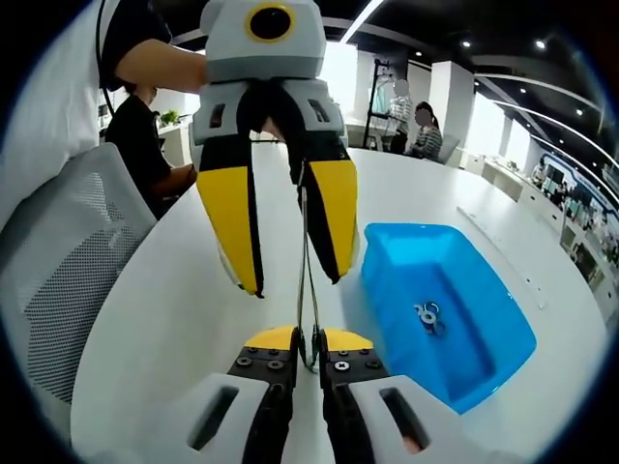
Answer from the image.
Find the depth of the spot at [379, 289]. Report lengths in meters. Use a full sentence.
The camera is separated from the spot at [379, 289] by 0.153 m.
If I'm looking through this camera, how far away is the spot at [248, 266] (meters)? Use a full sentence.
Seen from the camera, the spot at [248, 266] lies at a depth of 0.067 m.
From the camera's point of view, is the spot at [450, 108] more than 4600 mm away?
no
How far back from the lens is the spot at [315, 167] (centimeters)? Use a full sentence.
The spot at [315, 167] is at a depth of 8.1 cm.
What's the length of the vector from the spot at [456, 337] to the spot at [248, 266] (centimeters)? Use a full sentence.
The distance separating the spot at [456, 337] and the spot at [248, 266] is roughly 18.5 cm.
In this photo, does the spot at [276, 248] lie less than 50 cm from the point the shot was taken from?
yes
